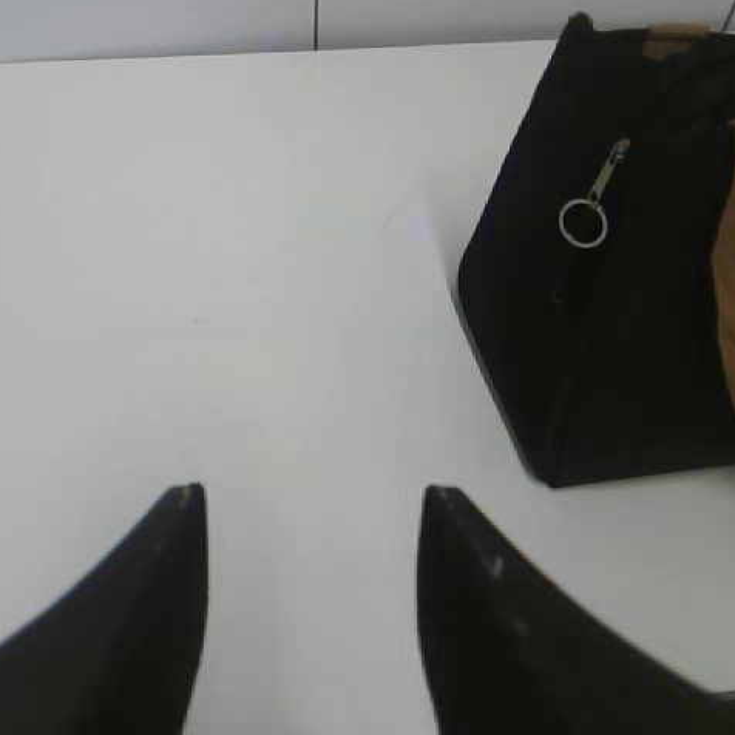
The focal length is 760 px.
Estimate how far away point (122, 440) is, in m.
0.407
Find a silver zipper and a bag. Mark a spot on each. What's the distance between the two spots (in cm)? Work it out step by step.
Silver zipper: pixel (621, 147), depth ≈ 32.0 cm
Bag: pixel (624, 275), depth ≈ 32.7 cm
Difference in the image plane ≈ 5.3 cm
Depth difference = 32.7 − 32.0 = 0.7 cm
Straight-line distance = √(difference in the image plane² + depth difference²) = √(5.3² + 0.7²) = 5.3 cm
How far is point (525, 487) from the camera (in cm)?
39.0
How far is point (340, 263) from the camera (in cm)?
51.0
